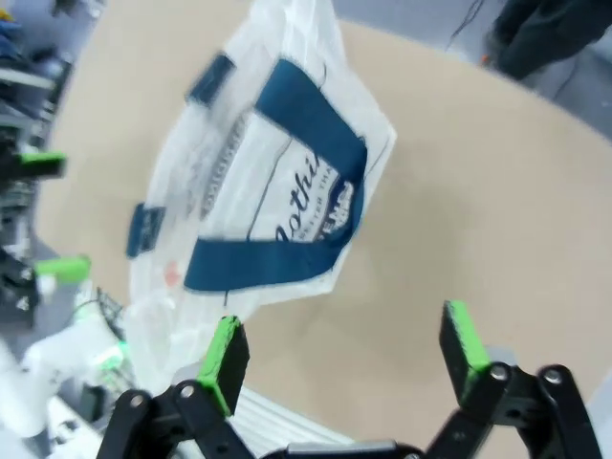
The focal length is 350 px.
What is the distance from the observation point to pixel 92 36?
0.566 m

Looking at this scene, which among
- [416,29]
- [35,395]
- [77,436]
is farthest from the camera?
[416,29]

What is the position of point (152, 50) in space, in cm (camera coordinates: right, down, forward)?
(-28.4, -34.1, 52.9)

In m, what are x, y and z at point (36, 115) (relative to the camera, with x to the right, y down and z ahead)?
(-1.925, -0.856, 1.815)

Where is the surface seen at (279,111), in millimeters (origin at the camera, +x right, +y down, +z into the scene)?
(-17, -78, 208)

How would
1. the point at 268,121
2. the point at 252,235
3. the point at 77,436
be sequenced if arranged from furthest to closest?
the point at 77,436
the point at 252,235
the point at 268,121

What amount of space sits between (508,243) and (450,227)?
0.088 m

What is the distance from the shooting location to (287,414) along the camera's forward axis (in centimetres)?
69.4

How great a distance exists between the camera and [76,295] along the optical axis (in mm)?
805

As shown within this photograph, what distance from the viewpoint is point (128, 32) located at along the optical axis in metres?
0.541

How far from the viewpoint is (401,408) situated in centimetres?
48.3

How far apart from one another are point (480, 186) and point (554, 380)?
404mm

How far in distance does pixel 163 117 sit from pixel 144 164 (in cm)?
9.0

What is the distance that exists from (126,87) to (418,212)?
558 millimetres

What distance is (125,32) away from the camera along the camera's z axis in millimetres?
542

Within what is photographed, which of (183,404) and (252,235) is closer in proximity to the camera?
(183,404)

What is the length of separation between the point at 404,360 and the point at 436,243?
17.8cm

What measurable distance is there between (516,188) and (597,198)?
144 mm

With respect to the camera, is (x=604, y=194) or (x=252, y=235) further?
(x=604, y=194)

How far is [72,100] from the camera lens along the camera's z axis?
0.590 m

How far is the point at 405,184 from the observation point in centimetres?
45.3

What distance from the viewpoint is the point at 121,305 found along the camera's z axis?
592mm
